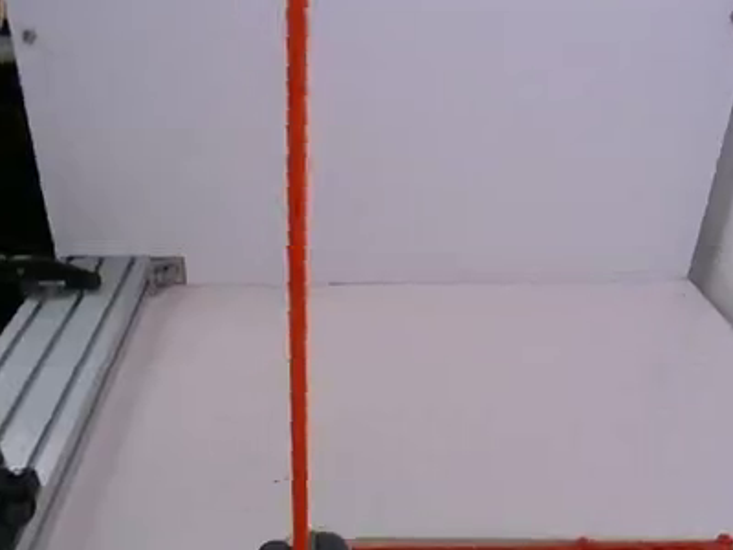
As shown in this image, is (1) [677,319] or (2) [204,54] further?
(1) [677,319]

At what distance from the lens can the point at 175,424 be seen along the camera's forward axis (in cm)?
64.1

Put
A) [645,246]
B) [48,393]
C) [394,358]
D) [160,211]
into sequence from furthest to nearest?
1. [645,246]
2. [160,211]
3. [394,358]
4. [48,393]

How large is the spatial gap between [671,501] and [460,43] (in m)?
0.486

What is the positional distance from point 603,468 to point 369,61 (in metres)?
0.465

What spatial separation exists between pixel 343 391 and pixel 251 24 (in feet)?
1.275

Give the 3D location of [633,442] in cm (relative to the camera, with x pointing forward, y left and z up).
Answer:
(64.8, -23.3, -14.8)

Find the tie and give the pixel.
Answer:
[297, 231]

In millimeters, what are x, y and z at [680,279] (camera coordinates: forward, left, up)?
(921, -384, -7)

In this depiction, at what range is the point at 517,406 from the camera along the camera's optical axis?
2.261ft

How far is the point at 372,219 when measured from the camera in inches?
33.74

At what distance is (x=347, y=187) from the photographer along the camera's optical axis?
2.752ft

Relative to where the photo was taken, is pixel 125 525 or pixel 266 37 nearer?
pixel 125 525

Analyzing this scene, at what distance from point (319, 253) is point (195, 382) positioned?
0.245 metres

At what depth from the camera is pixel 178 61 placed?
2.502 ft

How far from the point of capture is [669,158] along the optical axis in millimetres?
850

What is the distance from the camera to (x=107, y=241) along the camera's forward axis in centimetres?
84.9

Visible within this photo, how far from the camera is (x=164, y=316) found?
80.9 centimetres
